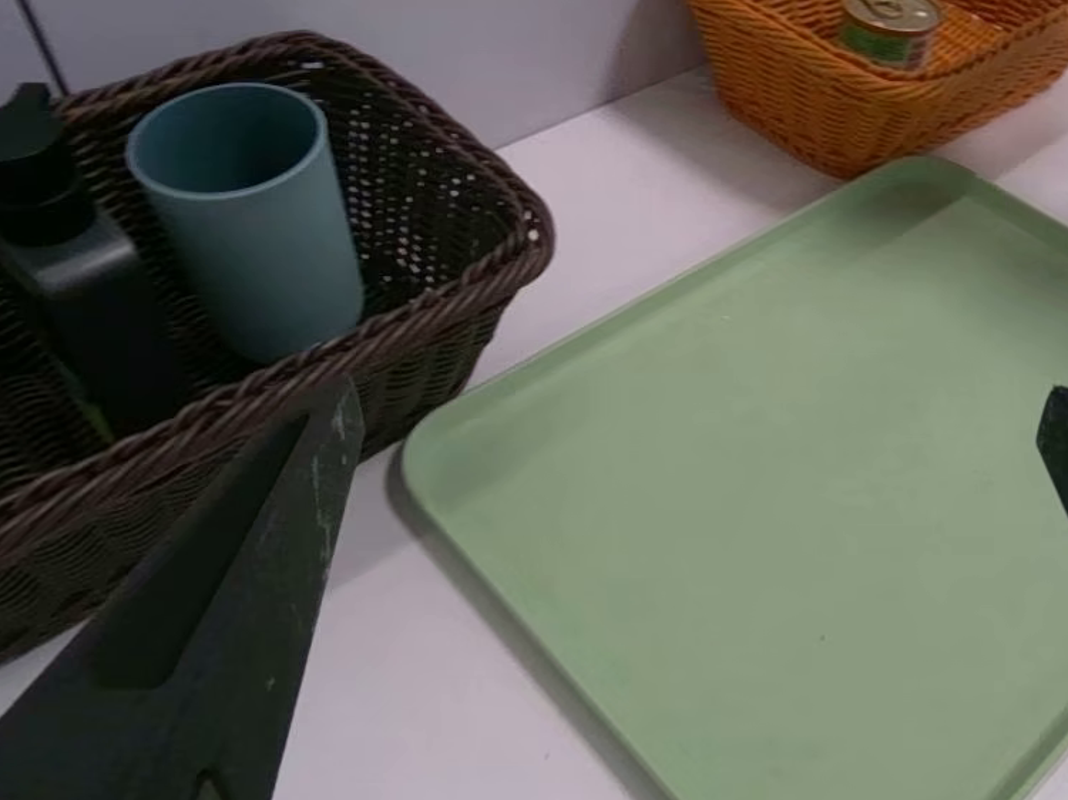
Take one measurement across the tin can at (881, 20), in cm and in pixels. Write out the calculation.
True span ≈ 6.0 cm
Edges: (843, 7), (931, 38)
Span in the image = sqrt((931 - 843)^2 + (38 - 7)^2) = 93 px
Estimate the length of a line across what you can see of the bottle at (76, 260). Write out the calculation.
True span ≈ 3.7 cm
Edges: (22, 291), (124, 234)
Span in the image = sqrt((124 - 22)^2 + (291 - 234)^2) = 117 px
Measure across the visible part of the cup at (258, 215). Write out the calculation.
True span ≈ 6.7 cm
Edges: (175, 248), (338, 185)
Span in the image = sqrt((338 - 175)^2 + (248 - 185)^2) = 175 px
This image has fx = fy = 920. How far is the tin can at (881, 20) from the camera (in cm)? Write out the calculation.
Distance = focal length * true span / span in the image = 920 * 6.0 / 93 = 59.4 cm
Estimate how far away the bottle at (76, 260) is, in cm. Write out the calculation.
Distance = focal length * true span / span in the image = 920 * 3.7 / 117 = 29.1 cm
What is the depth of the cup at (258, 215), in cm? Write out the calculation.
Distance = focal length * true span / span in the image = 920 * 6.7 / 175 = 35.2 cm
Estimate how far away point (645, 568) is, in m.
0.37
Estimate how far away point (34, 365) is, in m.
0.41
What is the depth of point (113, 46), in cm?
38.3
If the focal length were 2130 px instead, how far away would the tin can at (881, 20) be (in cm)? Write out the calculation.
Distance = focal length * true span / span in the image = 2130 * 6.0 / 93 = 137.4 cm
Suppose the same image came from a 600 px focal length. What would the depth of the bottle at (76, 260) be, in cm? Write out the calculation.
Distance = focal length * true span / span in the image = 600 * 3.7 / 117 = 19.0 cm
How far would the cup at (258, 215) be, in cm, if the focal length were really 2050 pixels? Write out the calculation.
Distance = focal length * true span / span in the image = 2050 * 6.7 / 175 = 78.5 cm
